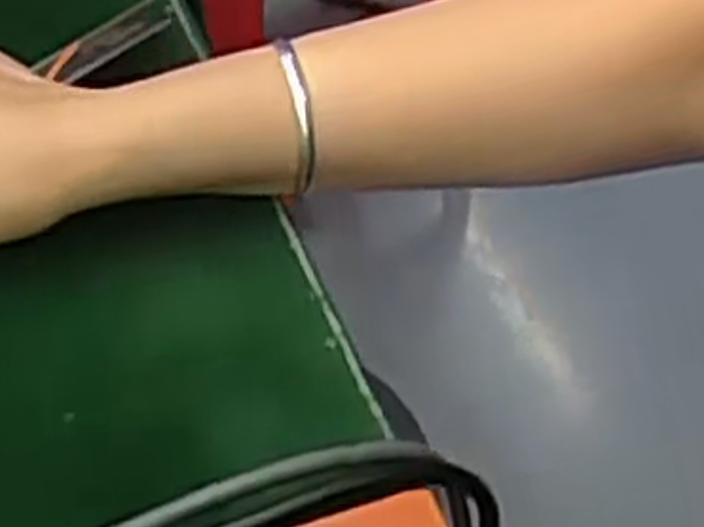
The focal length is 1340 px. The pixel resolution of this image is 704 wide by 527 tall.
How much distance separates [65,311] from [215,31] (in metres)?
0.85

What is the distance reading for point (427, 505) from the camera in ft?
0.89

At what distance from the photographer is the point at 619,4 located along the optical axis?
1.406 ft

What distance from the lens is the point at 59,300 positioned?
1.467 ft

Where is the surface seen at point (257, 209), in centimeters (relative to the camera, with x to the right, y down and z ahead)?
(-3.3, -1.9, 46.3)

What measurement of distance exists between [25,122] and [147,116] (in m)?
0.04

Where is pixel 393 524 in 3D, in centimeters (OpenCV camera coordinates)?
(0.8, 5.0, 26.6)

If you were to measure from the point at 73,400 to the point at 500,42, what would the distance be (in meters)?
0.18

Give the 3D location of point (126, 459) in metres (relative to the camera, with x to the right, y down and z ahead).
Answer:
(-0.069, 0.059, 0.411)

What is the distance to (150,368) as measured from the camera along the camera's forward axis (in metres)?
0.43

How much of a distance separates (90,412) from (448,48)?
16.3 cm

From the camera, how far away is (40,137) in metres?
0.43

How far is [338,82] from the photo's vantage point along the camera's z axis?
438 mm

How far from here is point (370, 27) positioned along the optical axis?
1.464ft

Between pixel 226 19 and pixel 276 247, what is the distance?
840 millimetres

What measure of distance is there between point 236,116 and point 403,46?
0.06 metres

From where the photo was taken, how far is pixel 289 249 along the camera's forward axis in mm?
454

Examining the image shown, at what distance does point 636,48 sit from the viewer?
0.43 m
